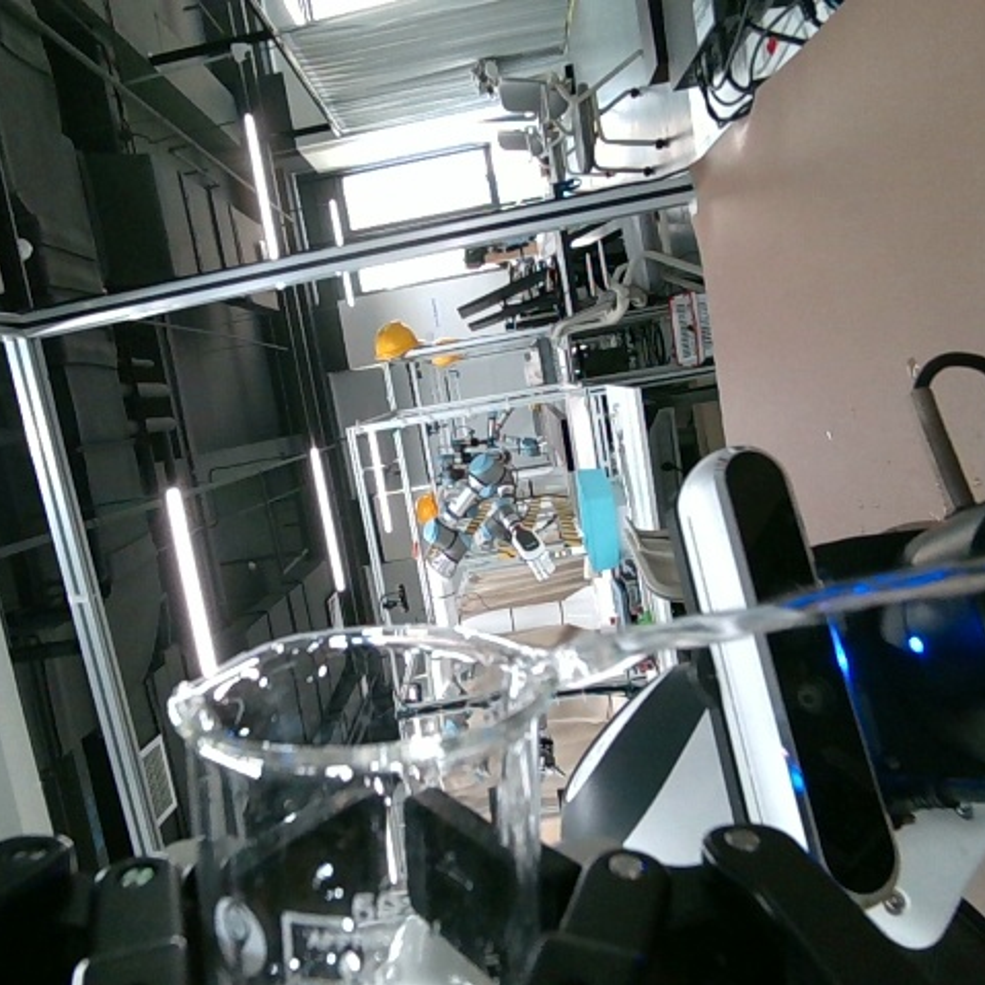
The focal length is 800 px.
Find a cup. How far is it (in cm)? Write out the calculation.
Location: (365, 770)
Opposite edges: (196, 807), (537, 807)
Size in the image = 537 − 196 = 341 px
True size ≈ 4.5 cm
Distance = focal length × true size / size in the image = 800 × 4.5 / 341 = 10.6 cm
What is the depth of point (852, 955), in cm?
8.2
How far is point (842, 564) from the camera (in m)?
0.217
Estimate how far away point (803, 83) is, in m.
0.786
